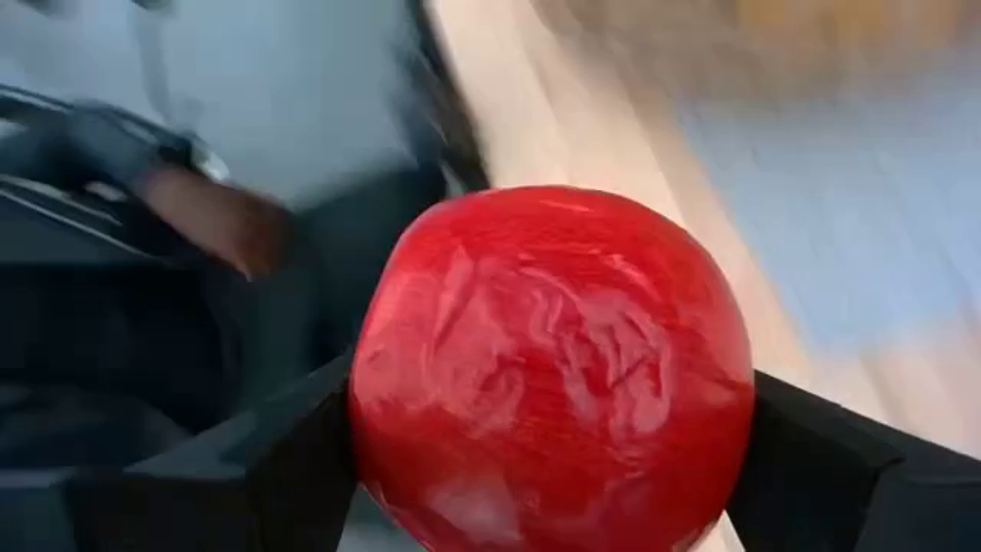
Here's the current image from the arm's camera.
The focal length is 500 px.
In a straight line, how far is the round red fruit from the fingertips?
4 centimeters
